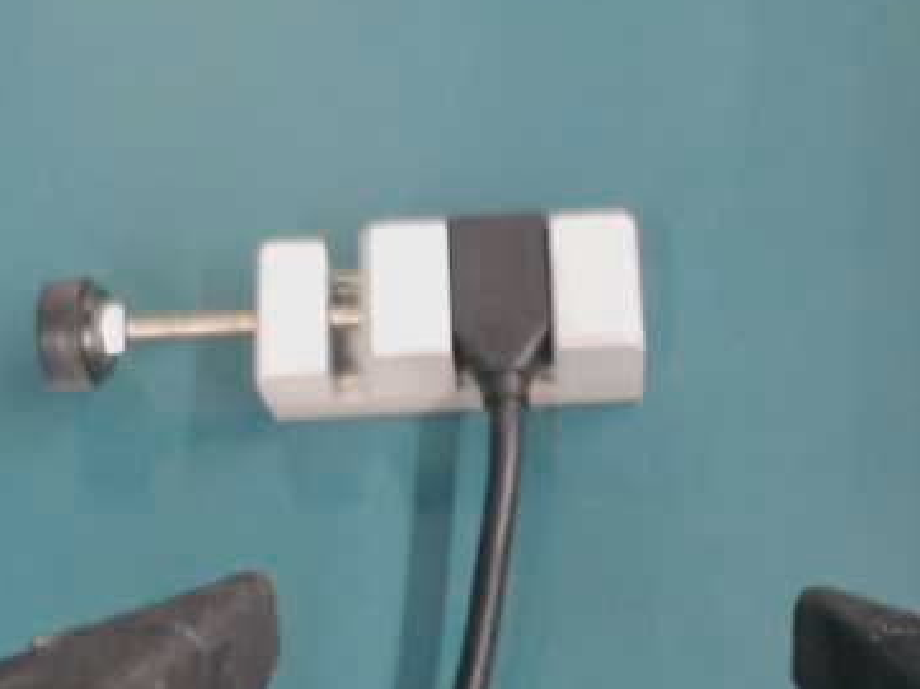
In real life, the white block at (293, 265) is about 31 millimeters long.
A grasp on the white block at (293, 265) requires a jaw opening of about 12 millimeters.
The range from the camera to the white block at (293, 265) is 278 millimeters.
